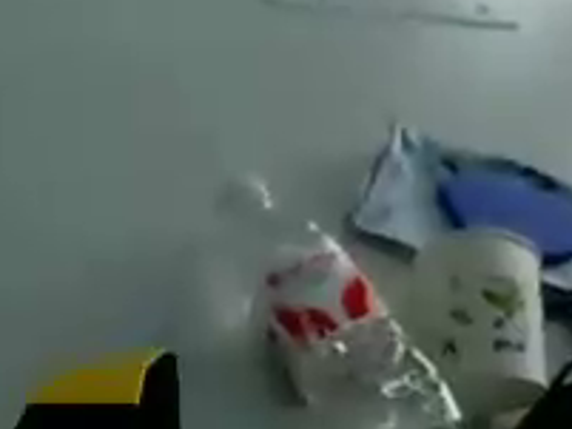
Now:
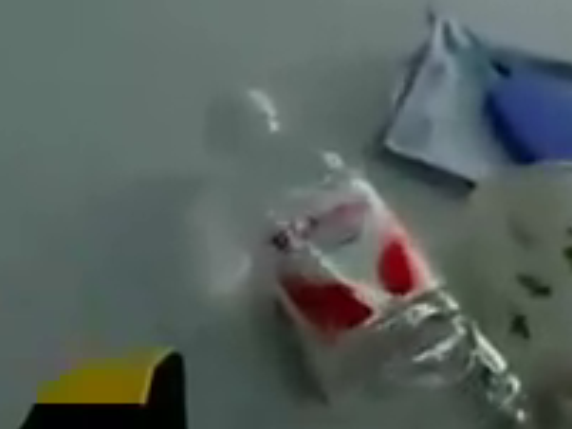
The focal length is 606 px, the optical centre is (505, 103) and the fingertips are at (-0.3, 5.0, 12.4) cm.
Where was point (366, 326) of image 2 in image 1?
[333, 338]
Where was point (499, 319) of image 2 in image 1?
[435, 343]
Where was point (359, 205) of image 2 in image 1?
[329, 256]
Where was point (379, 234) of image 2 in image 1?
[344, 276]
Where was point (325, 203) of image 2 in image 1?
[305, 255]
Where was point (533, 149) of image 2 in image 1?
[470, 223]
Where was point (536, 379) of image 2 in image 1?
[467, 392]
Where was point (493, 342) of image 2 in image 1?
[430, 358]
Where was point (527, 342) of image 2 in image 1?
[456, 359]
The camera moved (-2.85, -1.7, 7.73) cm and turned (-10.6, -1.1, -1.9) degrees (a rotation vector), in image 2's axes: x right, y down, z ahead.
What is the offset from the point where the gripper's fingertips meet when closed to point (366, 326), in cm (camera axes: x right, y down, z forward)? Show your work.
Match in image 1: (333, 338)
Lens distortion: too large to triangulate
Depth ≈ 17.5 cm
Right of the camera ≈ -4.3 cm
Down from the camera ≈ 6.9 cm
Offset = (right, down, depth) − fingertips = (-4.3, 6.9, 17.5) − (-0.3, 5.0, 12.4) = (-4.0, 1.9, 5.1) cm
Between the fingers? no
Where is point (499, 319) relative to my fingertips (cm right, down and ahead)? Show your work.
Match in image 1: (435, 343)
Lens distortion: too large to triangulate
Depth ≈ 21.2 cm
Right of the camera ≈ -0.2 cm
Down from the camera ≈ 7.9 cm
Offset = (right, down, depth) − fingertips = (-0.2, 7.9, 21.2) − (-0.3, 5.0, 12.4) = (0.1, 2.9, 8.8) cm
Between the fingers? no
